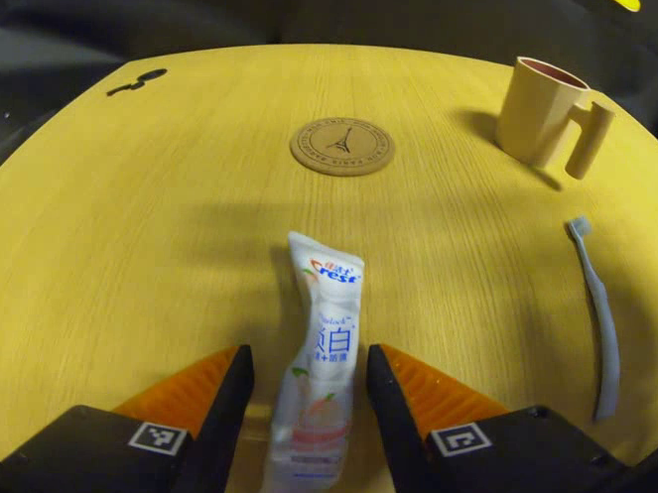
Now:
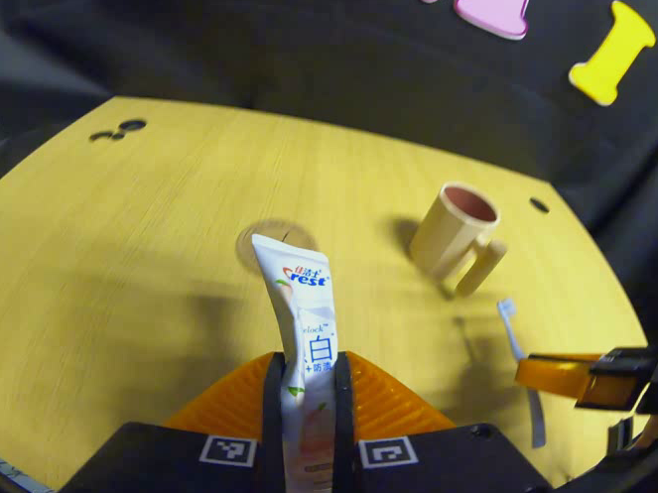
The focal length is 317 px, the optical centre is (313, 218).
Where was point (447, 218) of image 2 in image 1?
[536, 86]
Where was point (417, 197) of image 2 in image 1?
[484, 95]
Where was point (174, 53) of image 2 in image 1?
[183, 1]
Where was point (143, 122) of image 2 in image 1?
[164, 73]
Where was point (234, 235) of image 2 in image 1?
[291, 145]
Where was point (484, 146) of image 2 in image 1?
[532, 54]
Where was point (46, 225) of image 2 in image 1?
[63, 179]
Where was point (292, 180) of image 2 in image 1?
[344, 91]
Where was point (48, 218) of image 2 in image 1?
[65, 172]
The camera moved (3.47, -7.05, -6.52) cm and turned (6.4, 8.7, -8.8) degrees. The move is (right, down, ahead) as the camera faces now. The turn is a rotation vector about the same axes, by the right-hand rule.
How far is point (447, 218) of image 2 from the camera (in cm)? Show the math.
Same point in image 1: (536, 86)
Lens distortion: too large to triangulate
Depth by eye ≈ 29.9 cm
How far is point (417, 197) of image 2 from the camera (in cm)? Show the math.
Same point in image 1: (484, 95)
Lens distortion: too large to triangulate
Depth by eye ≈ 46.2 cm
